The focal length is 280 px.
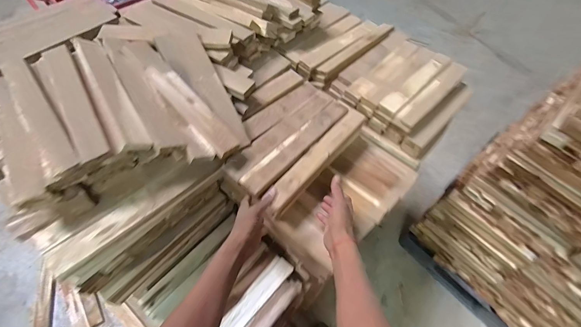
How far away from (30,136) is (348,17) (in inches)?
39.18

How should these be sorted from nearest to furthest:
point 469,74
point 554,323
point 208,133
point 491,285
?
point 208,133 → point 554,323 → point 491,285 → point 469,74

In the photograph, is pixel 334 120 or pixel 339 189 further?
pixel 334 120

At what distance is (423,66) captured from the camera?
0.883 m

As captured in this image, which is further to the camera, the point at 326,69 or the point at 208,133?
the point at 326,69

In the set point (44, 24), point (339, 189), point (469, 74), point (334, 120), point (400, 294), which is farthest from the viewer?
point (469, 74)

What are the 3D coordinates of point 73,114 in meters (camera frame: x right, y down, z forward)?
(-0.453, -0.102, 0.591)

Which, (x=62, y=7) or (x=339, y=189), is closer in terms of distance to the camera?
(x=339, y=189)

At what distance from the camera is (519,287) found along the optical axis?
1.074 meters

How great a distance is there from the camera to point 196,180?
0.649 m

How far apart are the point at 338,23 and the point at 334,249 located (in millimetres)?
853

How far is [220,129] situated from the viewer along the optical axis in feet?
2.093

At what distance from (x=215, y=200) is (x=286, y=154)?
269 millimetres

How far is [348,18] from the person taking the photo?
3.380ft

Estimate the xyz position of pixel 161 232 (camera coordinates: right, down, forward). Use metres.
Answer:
(-0.328, 0.176, 0.712)

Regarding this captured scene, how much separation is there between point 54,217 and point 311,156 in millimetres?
554

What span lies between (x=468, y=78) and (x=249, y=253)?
8.247ft

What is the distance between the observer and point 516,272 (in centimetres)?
105.5

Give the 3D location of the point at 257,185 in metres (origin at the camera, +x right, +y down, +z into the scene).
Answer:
(-0.072, 0.049, 0.624)

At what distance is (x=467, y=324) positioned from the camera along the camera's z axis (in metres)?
1.291

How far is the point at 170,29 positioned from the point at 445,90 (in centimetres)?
79.8

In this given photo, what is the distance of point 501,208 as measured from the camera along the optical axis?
39.52 inches

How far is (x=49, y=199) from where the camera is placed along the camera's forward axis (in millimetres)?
532
